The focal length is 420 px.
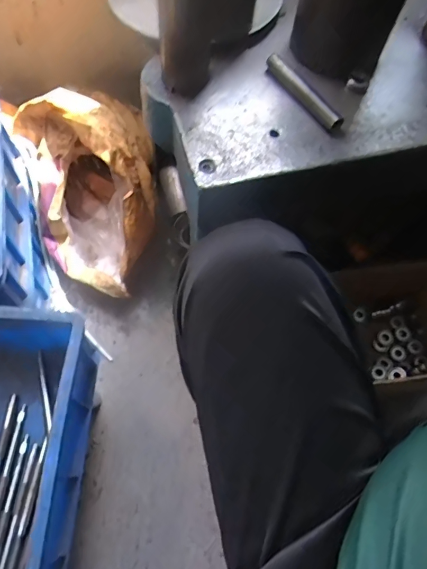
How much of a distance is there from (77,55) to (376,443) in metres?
1.066

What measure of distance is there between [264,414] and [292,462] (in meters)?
0.043

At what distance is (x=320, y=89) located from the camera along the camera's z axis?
0.538 m

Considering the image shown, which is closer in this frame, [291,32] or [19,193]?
[291,32]

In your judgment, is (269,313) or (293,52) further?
(293,52)

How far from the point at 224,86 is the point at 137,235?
330 millimetres

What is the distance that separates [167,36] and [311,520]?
1.696 ft

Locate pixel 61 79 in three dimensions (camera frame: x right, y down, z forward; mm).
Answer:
(-396, -536, 1066)

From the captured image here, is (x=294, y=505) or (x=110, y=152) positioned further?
(x=110, y=152)

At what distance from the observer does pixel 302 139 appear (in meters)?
0.522

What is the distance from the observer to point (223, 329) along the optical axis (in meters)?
0.379

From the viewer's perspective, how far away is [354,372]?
41.8cm

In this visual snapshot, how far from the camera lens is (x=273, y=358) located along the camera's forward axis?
0.368 meters

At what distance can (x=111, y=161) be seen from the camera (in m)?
0.706

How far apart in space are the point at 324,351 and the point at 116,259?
1.876ft

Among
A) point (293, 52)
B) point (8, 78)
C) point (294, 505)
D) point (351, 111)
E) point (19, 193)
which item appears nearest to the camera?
point (294, 505)

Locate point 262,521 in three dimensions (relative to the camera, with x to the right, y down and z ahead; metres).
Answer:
(0.041, 0.200, 0.368)

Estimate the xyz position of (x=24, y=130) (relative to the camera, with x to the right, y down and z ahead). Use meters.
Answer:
(-0.382, -0.310, 0.826)

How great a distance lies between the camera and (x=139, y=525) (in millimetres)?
722

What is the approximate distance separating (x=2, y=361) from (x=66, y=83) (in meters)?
0.772

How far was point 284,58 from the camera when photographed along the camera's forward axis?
566mm

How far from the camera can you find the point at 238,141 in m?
0.518

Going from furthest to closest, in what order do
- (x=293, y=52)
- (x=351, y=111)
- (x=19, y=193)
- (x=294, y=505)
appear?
1. (x=19, y=193)
2. (x=293, y=52)
3. (x=351, y=111)
4. (x=294, y=505)
